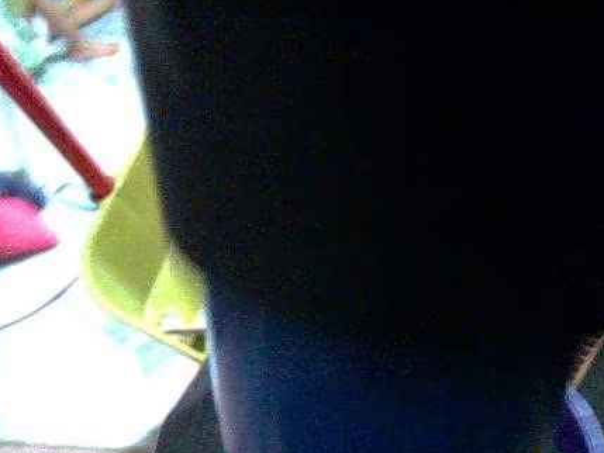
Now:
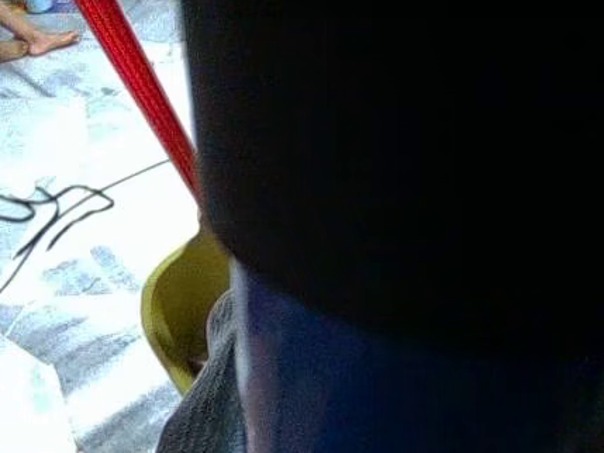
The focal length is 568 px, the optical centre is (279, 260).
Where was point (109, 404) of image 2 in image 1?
hidden
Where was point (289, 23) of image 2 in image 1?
on the gripper
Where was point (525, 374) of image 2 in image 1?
on the gripper
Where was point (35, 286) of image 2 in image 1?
hidden
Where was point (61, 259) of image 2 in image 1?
hidden
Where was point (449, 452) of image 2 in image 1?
on the gripper
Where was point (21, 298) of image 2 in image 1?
hidden
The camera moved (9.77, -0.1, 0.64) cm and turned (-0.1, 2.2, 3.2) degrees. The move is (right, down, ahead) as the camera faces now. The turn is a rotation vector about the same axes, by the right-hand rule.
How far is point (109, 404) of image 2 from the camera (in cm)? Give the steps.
Same point in image 1: hidden, so can't triangulate
Depth by eye ~ 91.3 cm
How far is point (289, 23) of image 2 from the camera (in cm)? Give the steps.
Same point in image 1: it moves with the camera, so can't triangulate
Depth by eye ~ 4.2 cm
